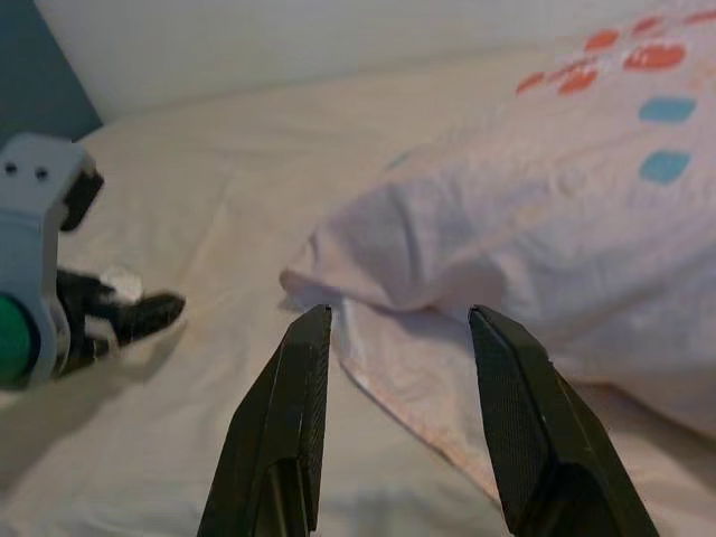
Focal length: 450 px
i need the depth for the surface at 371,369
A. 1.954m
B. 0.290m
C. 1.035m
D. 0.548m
B

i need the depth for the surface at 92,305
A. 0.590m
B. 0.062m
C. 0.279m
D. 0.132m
C

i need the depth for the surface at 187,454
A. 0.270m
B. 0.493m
A

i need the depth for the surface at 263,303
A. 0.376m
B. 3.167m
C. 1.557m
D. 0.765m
A

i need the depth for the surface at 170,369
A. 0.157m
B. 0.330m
B

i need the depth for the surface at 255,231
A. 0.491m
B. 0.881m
A

